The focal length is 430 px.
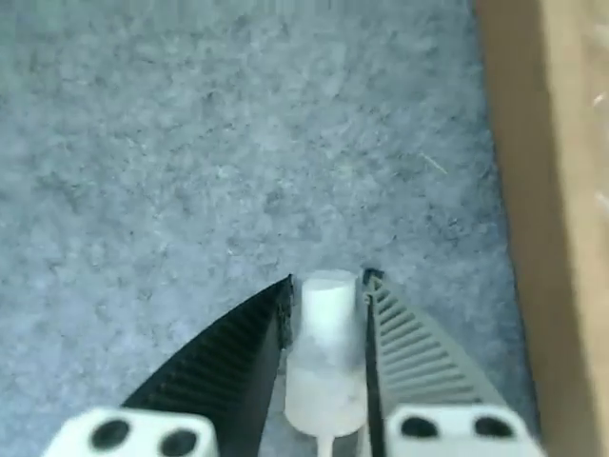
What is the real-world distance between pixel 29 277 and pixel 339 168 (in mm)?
92

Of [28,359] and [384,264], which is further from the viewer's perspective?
[28,359]

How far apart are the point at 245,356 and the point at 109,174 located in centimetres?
5.7

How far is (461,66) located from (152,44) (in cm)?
7.0

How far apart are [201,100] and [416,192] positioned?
0.184 feet

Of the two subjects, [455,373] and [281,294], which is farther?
[281,294]

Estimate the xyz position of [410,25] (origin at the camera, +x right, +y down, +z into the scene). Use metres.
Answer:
(0.023, -0.044, 0.094)

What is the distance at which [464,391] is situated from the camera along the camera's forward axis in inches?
3.28

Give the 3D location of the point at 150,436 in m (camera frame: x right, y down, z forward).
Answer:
(-0.026, 0.035, 0.073)

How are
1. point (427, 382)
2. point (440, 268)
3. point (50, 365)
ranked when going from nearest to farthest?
point (427, 382), point (440, 268), point (50, 365)

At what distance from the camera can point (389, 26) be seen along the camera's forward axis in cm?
9.4

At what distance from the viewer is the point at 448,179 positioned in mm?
102

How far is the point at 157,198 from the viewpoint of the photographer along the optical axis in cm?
11.1

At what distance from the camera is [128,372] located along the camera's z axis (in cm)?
12.8

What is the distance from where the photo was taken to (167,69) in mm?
101

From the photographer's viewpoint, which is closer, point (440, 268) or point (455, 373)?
point (455, 373)

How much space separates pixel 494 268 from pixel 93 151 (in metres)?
0.105

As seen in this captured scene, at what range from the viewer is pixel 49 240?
4.64 inches

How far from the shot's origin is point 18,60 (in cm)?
10.4

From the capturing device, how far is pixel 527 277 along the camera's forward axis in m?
0.102

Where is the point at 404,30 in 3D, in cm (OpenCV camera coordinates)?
(2.2, -4.3, 9.4)

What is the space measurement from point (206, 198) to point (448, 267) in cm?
6.4

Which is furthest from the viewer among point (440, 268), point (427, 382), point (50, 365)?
point (50, 365)
